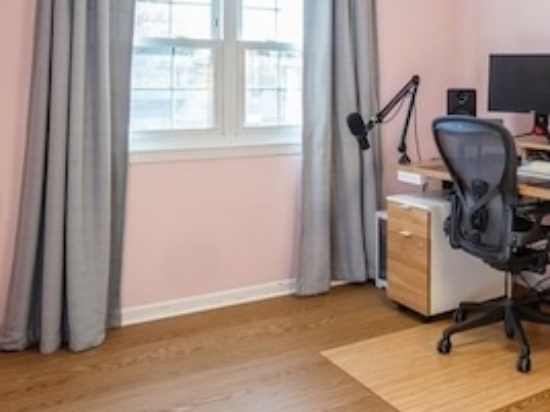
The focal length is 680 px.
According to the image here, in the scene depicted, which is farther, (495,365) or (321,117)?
(321,117)

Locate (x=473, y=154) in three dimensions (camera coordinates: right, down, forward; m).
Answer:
(0.85, -0.22, 2.84)

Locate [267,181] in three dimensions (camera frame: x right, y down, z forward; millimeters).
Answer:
(-22, -143, 3943)

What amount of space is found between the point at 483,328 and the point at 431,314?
0.28 meters

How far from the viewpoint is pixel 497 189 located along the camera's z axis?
277 centimetres

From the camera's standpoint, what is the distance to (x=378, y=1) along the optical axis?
4013 millimetres

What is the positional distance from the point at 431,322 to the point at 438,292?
0.16 m

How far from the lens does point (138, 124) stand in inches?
145

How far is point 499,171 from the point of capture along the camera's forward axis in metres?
2.73

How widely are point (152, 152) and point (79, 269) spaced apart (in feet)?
2.18

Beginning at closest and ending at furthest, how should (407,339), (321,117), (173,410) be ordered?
(173,410), (407,339), (321,117)

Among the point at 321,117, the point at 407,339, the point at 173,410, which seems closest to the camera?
the point at 173,410

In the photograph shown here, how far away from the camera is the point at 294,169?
4.00m

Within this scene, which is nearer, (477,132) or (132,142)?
(477,132)

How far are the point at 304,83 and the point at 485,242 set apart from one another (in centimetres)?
148

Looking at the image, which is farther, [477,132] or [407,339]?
[407,339]

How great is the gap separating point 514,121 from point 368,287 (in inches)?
51.7

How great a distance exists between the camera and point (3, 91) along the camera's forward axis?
11.0 ft

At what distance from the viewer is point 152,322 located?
12.2 ft

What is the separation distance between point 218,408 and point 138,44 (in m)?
1.88

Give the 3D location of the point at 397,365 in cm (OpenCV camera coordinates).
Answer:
(53, 68, 295)

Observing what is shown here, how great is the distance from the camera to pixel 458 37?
4.24 meters

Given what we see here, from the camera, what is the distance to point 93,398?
2.90 metres
